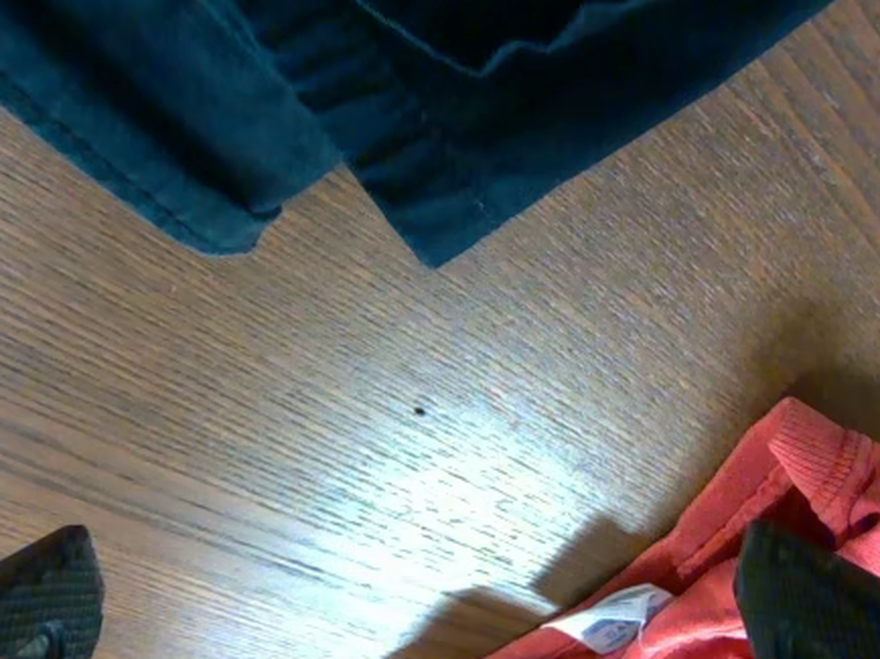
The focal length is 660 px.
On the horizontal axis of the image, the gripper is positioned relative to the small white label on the left.
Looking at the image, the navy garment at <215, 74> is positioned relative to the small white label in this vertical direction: up.
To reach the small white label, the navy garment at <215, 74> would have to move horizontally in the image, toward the right.
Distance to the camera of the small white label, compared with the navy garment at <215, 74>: farther.
